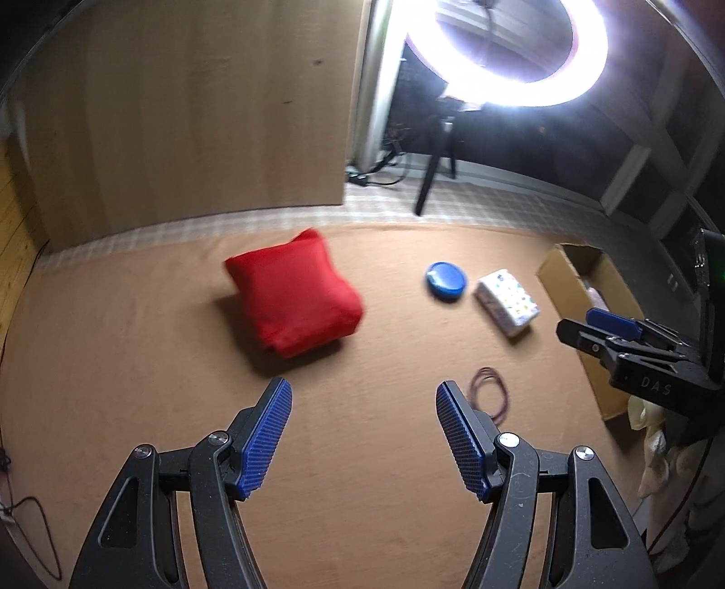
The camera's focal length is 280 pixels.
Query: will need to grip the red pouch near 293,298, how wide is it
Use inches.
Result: 3.5 in
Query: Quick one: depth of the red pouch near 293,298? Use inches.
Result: 8.5 in
